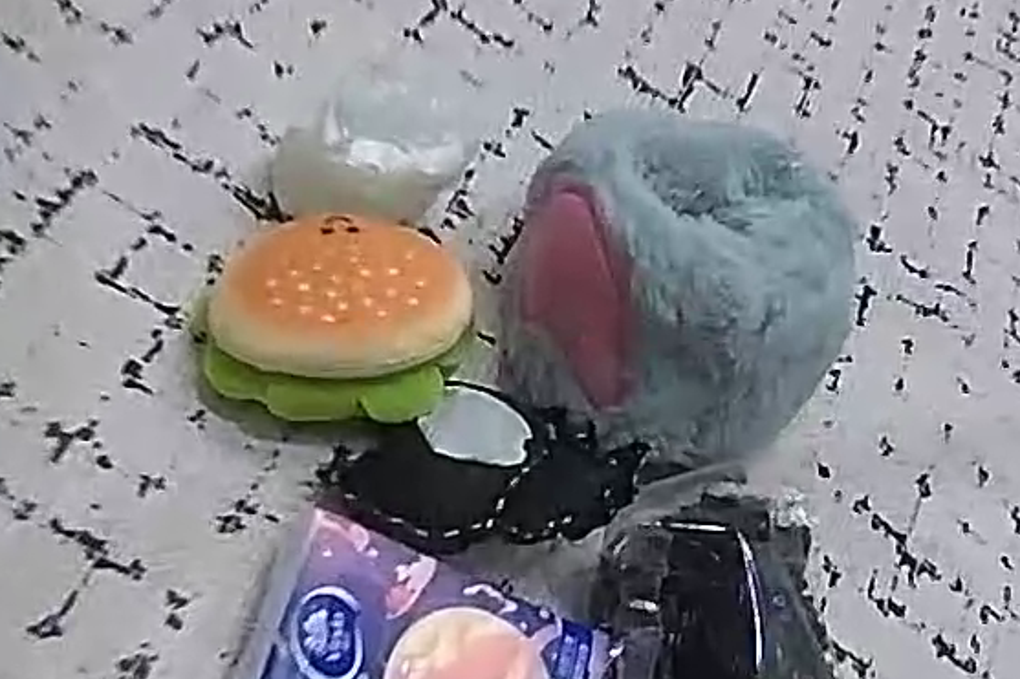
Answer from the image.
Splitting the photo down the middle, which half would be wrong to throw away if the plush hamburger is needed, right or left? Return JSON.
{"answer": "left"}

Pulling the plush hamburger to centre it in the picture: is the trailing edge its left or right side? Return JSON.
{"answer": "left"}

